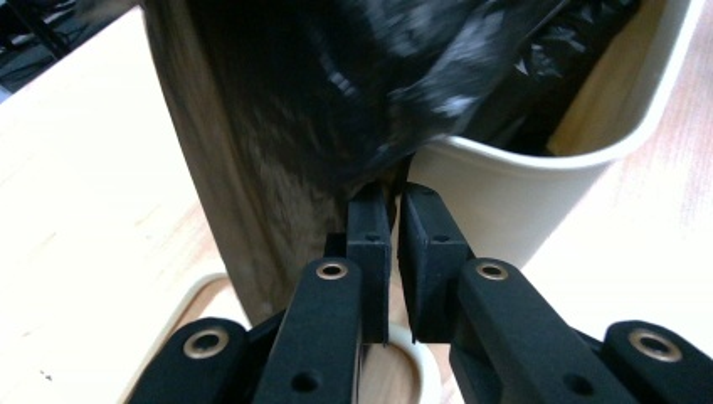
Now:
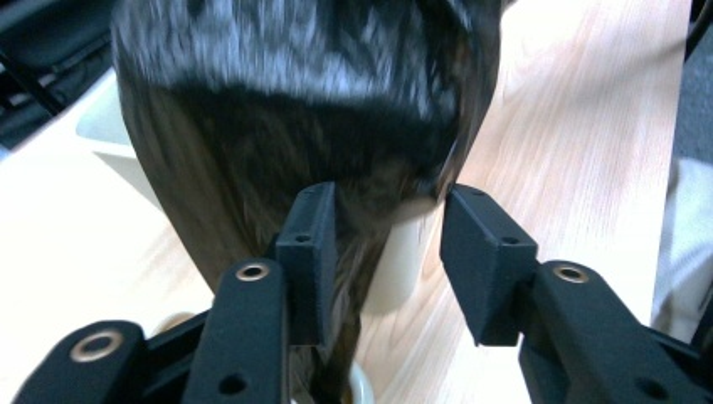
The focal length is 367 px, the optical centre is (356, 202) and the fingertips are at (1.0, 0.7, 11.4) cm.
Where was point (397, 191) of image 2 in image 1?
[608, 120]
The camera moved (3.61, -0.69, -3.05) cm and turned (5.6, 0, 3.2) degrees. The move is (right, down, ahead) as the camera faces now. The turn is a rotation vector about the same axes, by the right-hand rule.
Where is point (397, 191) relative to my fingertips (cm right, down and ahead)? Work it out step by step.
Same point in image 1: (608, 120)
Lens distortion: small
With the camera's turn undone = (608, 120) rotated by (-5.6, 0, -3.2) degrees = (599, 143)
Shift in x = 599 − 397 = 202 px
Pixels from centre = 599 − 356 = 243 px
Depth = (focal length × move right − pixels from centre × move ahead) ÷ shift = (367 × 3.61 − 243 × (-3.05)) ÷ 202 = (1324.87 − (-741.15)) ÷ 202 = 2066.02 ÷ 202 = 10.2 cm
Right of the camera = (x − centre x) × depth ÷ focal length = (397 − 356) × 10.2 ÷ 367 = 1.1 cm
Down from the camera = (y − centre y) × depth ÷ focal length = (191 − 202) × 10.2 ÷ 367 = -0.3 cm
From the fingertips = (right, down, depth) − fingertips = (1.1, -0.3, 10.2) − (1.0, 0.7, 11.4) = (0.1, -1.0, -1.2) cm
Between the fingers? maybe
